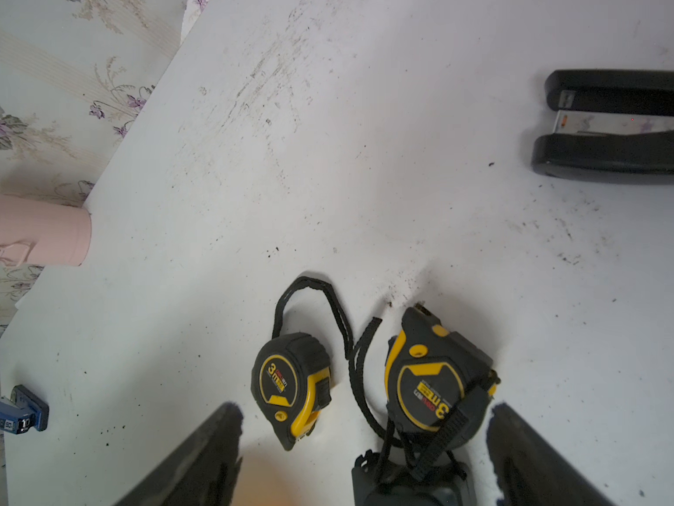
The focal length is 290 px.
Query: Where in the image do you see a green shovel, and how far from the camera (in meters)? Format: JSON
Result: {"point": null, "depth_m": null}
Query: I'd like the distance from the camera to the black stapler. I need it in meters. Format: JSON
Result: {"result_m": 0.128}
